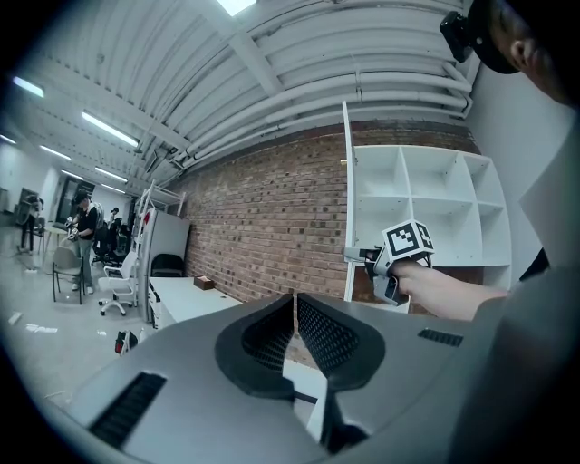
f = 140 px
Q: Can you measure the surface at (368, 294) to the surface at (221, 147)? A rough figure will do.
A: ~2.30 m
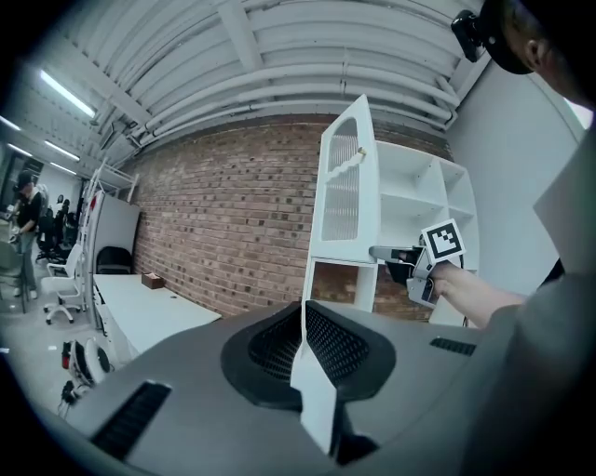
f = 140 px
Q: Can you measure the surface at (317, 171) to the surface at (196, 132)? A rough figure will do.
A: ~1.63 m
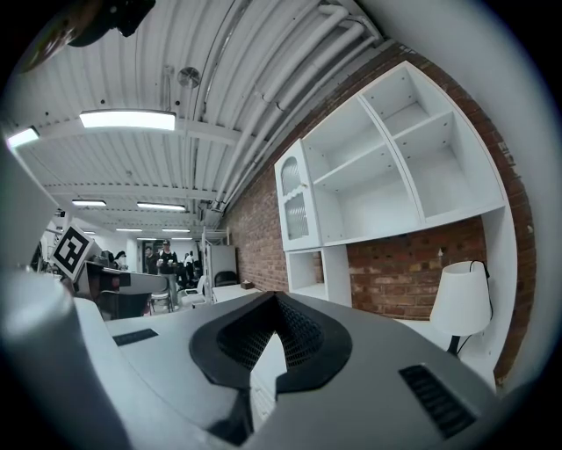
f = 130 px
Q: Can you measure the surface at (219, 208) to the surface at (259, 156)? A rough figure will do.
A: ~2.07 m
